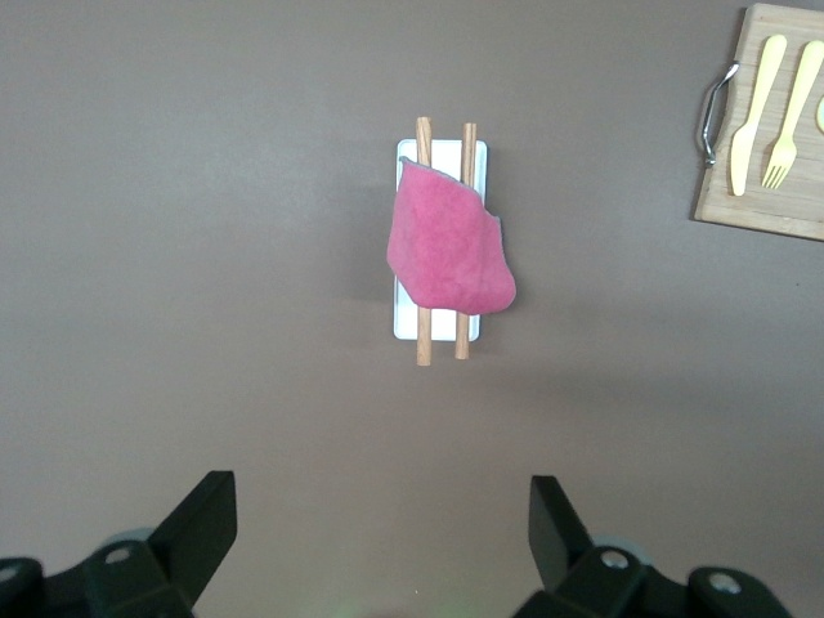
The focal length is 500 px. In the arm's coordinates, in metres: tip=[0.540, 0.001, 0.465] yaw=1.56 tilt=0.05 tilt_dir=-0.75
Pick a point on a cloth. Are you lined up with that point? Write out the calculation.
Cloth: pixel (449, 251)
Going straight down, the gripper lands at: (418, 332)
Offset right in the picture ~ 0.033 m
Offset up in the picture ~ 0.080 m
Picture right, in the arm's axes = (cos(yaw), sin(yaw)) = (cos(1.56), sin(1.56)) = (0.011, 1.000)
Picture up, in the arm's axes = (-sin(yaw), cos(yaw)) = (-1.000, 0.011)
Move = offset right * picture right + offset up * picture up = 0.033 * (0.011, 1.000) + 0.080 * (-1.000, 0.011) = (-0.080, 0.034) m
Goal = tip + move = (0.540, 0.001) + (-0.080, 0.034) = (0.460, 0.035) m
Length of the move = sqrt((-0.080)**2 + 0.034**2) = 0.087 m
Lined up (within 0.02 m)? 0.087 >= 0.02, so no
